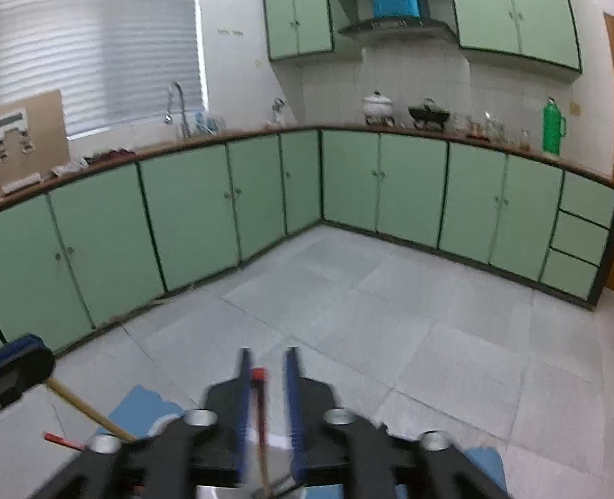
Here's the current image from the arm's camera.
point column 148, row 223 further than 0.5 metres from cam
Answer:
Yes
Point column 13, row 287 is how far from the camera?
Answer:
0.83 metres
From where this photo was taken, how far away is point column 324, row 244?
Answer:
2.14 metres
